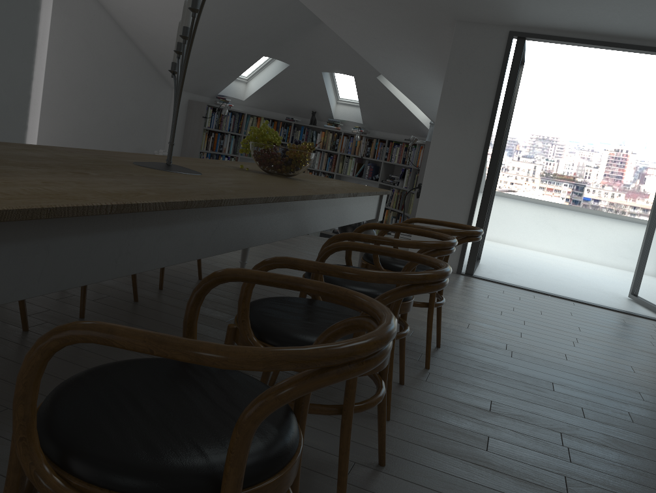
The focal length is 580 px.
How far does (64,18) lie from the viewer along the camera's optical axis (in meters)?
6.88

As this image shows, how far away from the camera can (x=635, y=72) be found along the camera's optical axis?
63.9 feet

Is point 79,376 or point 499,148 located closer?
point 79,376

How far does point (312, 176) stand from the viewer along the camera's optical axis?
370 centimetres

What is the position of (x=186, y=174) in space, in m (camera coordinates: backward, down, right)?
(-2.19, -0.28, -0.54)

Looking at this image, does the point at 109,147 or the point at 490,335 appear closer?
the point at 490,335

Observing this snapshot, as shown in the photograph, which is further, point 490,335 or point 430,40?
point 430,40

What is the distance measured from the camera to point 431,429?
2.27 meters

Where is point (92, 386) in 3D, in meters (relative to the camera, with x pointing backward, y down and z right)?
(-1.06, 0.25, -0.43)

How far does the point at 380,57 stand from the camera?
6632 millimetres

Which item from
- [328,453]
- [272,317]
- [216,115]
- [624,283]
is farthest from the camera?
[216,115]

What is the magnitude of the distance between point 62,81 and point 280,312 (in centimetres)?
658

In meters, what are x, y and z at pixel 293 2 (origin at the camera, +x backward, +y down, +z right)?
(-7.60, -3.24, -0.46)

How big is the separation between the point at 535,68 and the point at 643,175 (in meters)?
5.48

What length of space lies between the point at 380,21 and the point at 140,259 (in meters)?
5.27

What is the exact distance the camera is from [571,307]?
523 centimetres

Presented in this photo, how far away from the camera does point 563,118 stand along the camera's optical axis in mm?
20781

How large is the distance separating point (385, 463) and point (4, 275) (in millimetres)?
1365

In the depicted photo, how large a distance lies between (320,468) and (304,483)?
0.11m

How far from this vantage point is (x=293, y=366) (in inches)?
30.5

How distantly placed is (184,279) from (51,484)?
9.65 feet

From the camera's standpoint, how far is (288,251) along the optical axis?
537cm

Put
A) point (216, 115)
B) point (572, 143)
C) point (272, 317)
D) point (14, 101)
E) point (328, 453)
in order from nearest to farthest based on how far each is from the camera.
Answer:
point (272, 317) < point (328, 453) < point (14, 101) < point (216, 115) < point (572, 143)
